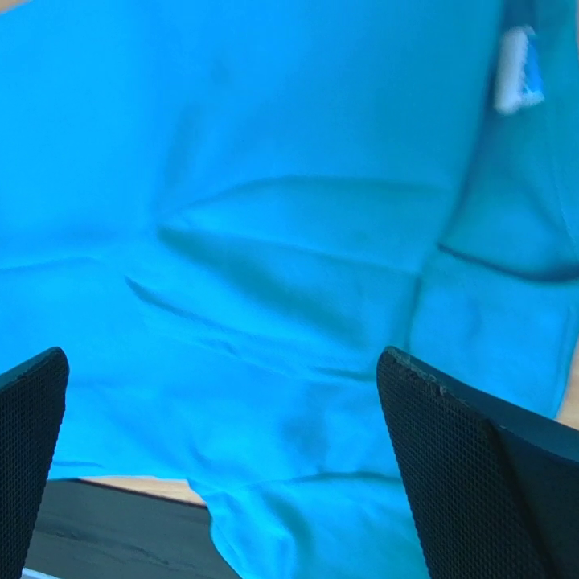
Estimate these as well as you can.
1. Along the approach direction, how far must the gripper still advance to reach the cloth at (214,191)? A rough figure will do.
11 cm ahead.
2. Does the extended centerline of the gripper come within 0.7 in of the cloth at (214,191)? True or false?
false
